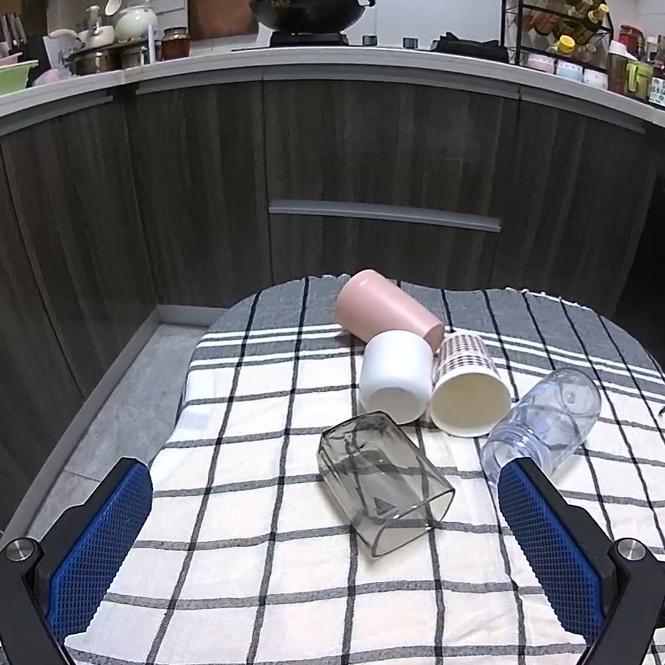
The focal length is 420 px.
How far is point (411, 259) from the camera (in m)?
1.063
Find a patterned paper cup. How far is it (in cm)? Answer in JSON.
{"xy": [468, 384], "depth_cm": 34.2}
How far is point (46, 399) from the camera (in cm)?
77.1
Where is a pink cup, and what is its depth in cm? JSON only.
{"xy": [388, 306], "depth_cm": 43.1}
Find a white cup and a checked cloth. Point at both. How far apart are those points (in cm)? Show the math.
White cup: pixel (395, 375), depth ≈ 35.0 cm
Checked cloth: pixel (262, 596), depth ≈ 24.6 cm
Gap in the image plane ≈ 17.7 cm
Depth gap = 35.0 − 24.6 = 10.4 cm
Total distance = √(gap in the image plane² + depth gap²) = √(17.7² + 10.4²) = 20.5 cm
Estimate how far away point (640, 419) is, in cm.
37.0
